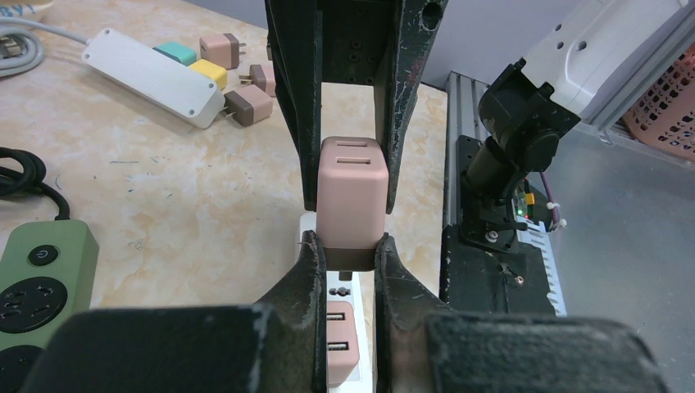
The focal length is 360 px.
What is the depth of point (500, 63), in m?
0.642
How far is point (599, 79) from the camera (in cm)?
31.6
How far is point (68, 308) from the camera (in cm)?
22.3
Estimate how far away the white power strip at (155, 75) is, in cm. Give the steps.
Actual span ~ 16.5 cm
Edges: (91, 40), (219, 111)
Span in pixels = sqrt((219 - 91)**2 + (111 - 40)**2) = 146 px
Depth = focal length * actual span / span in pixels = 360 * 16.5 / 146 = 40.7 cm
